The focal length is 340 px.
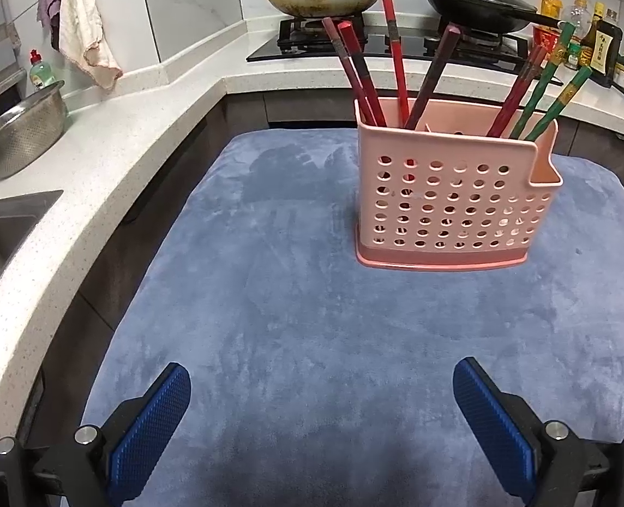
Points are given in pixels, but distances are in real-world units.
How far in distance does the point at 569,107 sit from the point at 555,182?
0.49 m

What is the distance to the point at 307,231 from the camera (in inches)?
14.09

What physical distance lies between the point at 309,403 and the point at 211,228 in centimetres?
22.8

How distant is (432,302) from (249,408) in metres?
0.18

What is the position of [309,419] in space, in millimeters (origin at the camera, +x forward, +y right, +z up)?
(229, -3, -124)

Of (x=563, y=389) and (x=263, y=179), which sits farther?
(x=263, y=179)

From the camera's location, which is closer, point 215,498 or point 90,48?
point 215,498

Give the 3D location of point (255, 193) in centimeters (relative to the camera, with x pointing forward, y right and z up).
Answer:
(41.0, -7.1, 7.5)

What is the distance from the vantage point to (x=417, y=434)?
0.21 metres

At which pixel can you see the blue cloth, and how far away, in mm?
(318, 326), 281 mm

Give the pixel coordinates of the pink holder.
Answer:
(454, 200)

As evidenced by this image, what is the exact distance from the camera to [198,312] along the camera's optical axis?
11.82 inches

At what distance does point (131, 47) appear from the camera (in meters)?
0.56

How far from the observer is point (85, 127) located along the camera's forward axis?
543 mm

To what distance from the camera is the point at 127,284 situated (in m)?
0.41

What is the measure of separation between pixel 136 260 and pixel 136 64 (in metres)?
0.49

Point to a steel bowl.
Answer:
[20,134]

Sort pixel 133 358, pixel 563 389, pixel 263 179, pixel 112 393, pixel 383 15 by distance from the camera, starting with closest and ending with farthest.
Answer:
pixel 563 389
pixel 112 393
pixel 133 358
pixel 263 179
pixel 383 15

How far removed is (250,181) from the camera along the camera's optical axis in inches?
16.81

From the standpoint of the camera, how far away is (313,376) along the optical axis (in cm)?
25.2
